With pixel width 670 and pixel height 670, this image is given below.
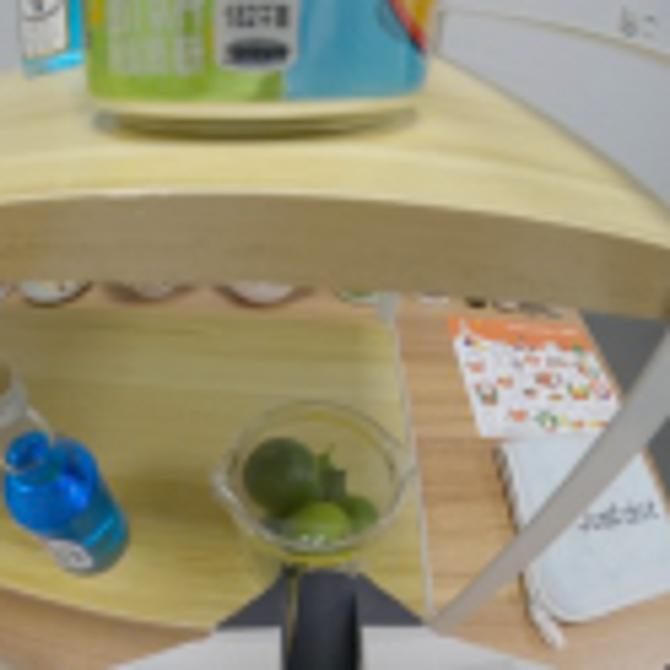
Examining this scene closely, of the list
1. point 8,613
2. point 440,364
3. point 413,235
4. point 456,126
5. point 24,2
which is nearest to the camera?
point 413,235

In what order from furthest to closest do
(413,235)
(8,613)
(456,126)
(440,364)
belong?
(440,364), (8,613), (456,126), (413,235)

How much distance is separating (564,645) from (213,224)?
0.398m

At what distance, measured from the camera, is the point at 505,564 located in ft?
0.321

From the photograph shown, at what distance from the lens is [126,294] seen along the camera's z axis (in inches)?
22.00

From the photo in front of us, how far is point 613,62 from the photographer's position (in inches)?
59.23

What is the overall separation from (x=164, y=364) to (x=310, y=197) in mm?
236

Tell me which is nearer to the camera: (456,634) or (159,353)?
(159,353)

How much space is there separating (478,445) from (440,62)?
1.171 feet

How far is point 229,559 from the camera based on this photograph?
176 mm

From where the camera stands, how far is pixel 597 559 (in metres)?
0.320

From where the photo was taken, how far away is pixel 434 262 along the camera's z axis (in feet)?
0.160

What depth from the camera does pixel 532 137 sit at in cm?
7.4

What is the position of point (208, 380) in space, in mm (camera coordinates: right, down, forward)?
(-69, 25, 252)

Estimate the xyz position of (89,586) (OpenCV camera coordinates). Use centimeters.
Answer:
(-10.0, 10.3, 15.5)

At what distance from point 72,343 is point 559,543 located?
0.394 m

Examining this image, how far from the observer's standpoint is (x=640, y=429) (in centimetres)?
6.3

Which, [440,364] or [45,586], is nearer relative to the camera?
[45,586]

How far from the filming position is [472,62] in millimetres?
1576

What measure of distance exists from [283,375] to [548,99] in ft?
6.438

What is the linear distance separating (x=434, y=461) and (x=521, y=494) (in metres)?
0.086

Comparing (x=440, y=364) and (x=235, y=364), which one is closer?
(x=235, y=364)

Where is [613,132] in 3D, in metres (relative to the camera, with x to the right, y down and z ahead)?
(1.277, -0.932, 1.726)
